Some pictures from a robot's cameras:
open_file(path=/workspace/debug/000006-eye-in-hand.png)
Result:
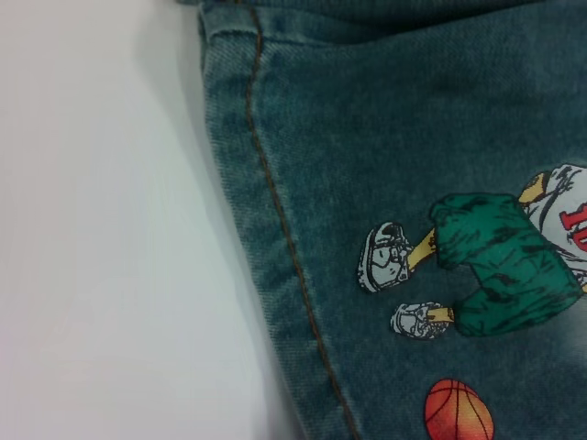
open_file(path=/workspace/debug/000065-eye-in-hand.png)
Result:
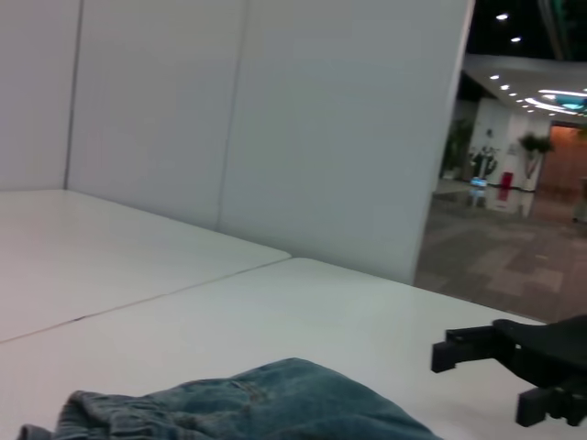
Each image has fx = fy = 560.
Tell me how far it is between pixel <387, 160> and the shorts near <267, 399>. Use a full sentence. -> distance from pixel <387, 160> to the shorts near <267, 399> is roughly 59.3 cm
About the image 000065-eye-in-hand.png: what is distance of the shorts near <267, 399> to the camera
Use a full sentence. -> The camera is separated from the shorts near <267, 399> by 39.9 cm.
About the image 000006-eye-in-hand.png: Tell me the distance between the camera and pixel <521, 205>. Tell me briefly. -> The range from the camera to pixel <521, 205> is 20.3 cm.
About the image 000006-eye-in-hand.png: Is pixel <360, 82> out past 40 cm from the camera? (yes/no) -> No.
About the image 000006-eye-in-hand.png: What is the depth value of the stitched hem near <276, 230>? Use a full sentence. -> The range from the camera to the stitched hem near <276, 230> is 17.2 cm.
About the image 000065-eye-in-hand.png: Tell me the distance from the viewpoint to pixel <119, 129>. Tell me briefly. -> Looking through the camera, pixel <119, 129> is about 116.2 cm away.
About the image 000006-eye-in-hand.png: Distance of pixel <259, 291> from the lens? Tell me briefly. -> The distance between the lens and pixel <259, 291> is 17.3 cm.
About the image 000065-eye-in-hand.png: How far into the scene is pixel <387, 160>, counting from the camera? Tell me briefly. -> The depth at pixel <387, 160> is 91.7 cm.
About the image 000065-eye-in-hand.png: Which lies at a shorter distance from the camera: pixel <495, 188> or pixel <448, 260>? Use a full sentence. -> Of the two, pixel <495, 188> and pixel <448, 260>, the one nearest the camera is pixel <448, 260>.
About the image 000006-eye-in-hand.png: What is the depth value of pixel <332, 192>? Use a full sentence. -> Seen from the camera, pixel <332, 192> lies at a depth of 17.8 cm.
